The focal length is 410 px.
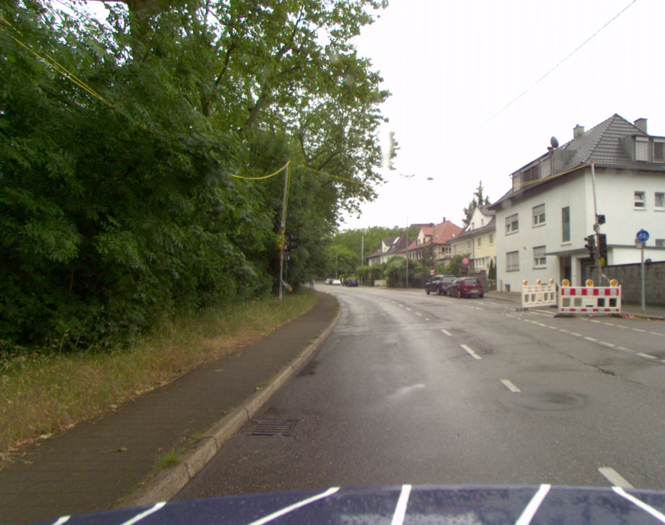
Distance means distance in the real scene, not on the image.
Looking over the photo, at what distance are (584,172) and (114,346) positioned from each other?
79.0 ft

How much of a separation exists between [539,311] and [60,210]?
641 inches

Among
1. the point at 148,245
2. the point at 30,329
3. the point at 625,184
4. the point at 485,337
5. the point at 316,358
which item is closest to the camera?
the point at 148,245

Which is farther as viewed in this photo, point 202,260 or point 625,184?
point 625,184

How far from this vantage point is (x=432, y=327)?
1284cm

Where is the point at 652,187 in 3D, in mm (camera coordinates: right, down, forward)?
(19126, -4506, 21614)

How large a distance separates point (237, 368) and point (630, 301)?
52.7 feet

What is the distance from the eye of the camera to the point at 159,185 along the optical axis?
6826mm

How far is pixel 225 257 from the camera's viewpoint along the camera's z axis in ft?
33.2

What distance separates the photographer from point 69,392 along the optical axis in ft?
15.6

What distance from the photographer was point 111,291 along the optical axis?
7774mm

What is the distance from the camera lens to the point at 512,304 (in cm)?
2097

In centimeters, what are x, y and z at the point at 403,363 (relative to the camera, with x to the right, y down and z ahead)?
(143, 196, 777)

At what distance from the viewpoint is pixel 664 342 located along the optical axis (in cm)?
820

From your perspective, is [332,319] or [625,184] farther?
[625,184]

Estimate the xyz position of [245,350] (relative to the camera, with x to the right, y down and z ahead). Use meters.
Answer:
(-1.74, 1.88, 9.10)

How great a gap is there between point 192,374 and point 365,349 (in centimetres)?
389

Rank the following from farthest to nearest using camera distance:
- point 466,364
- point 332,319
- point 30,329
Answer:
point 332,319 → point 466,364 → point 30,329

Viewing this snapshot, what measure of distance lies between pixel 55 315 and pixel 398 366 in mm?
5393

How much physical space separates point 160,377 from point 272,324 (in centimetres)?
578

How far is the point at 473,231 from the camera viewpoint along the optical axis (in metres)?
54.8

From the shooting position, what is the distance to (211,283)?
1169 cm

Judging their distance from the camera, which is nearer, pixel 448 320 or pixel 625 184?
pixel 448 320
